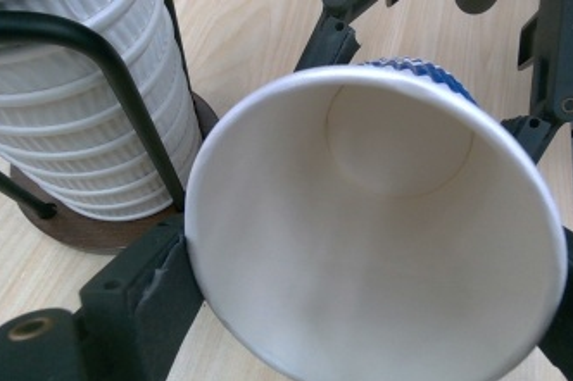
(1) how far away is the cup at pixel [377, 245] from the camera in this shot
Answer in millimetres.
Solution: The camera is 132 mm from the cup at pixel [377, 245].
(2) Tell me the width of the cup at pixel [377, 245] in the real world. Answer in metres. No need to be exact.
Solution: It's about 0.08 m across.
